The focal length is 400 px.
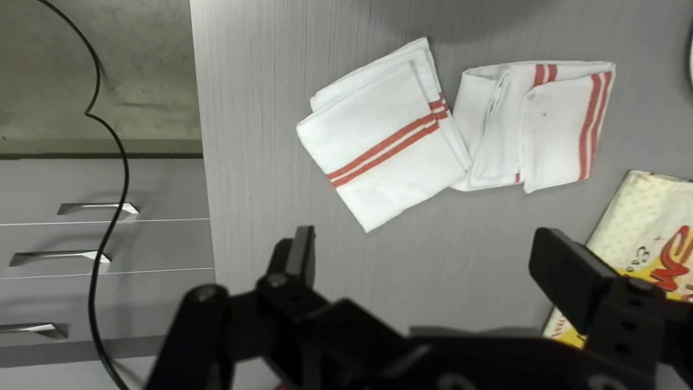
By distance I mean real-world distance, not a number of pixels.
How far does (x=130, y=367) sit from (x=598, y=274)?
76.1 cm

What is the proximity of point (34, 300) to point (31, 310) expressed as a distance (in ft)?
0.063

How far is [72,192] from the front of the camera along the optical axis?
1009mm

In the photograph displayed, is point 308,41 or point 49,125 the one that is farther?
point 49,125

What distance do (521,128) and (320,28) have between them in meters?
0.253

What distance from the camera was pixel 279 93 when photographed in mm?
429

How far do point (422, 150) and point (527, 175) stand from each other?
0.140m

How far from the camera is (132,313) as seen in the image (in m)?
0.734

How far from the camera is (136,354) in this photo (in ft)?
2.255

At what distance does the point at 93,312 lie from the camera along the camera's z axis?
0.697 m

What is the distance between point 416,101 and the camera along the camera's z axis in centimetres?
44.8

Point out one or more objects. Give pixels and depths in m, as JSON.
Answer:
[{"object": "towel", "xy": [384, 135], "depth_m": 0.457}, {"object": "similar folded red-striped cloth", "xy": [533, 124], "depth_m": 0.465}]

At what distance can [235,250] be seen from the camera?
508 millimetres

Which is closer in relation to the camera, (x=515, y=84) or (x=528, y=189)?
(x=515, y=84)

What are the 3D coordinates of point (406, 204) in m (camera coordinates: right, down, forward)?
(0.074, 0.011, 0.492)

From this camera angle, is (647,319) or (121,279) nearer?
(647,319)

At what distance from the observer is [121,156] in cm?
121.8

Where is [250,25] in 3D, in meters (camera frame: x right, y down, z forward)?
(-0.095, -0.169, 0.394)
